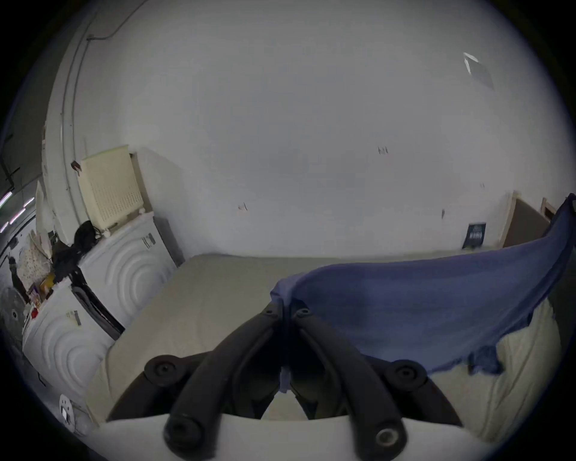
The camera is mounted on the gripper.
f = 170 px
Of the two, the wall @ [219, 231] and the spot at pixel [222, 336], which is closest to the camera? Use a full sentence.
In the comparison between the wall @ [219, 231] and the spot at pixel [222, 336], the closer to the camera is the spot at pixel [222, 336].
How far back from the lens is the spot at pixel [255, 301]? Tell me briefly.
The spot at pixel [255, 301] sits 0.595 m from the camera.
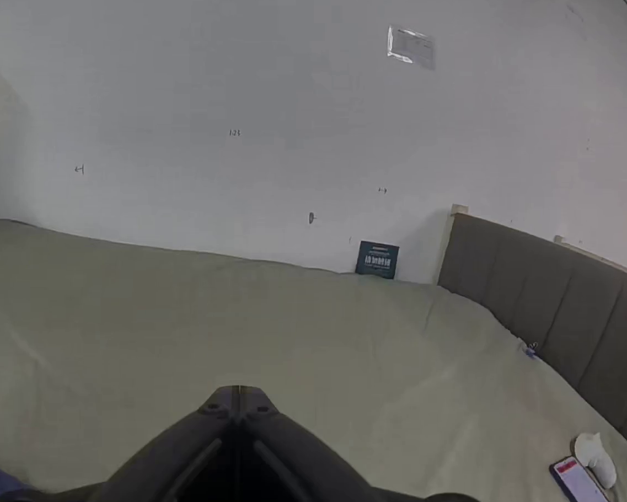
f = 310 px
Of the two, the white wall @ [230, 30] and the spot at pixel [133, 392], which is closest to the camera? Use a full sentence.
In the comparison between the white wall @ [230, 30] and the spot at pixel [133, 392], the closer to the camera is the spot at pixel [133, 392].
How far back from the lens is the spot at pixel [119, 22]? Tell me briefly.
The spot at pixel [119, 22] sits 0.881 m from the camera.
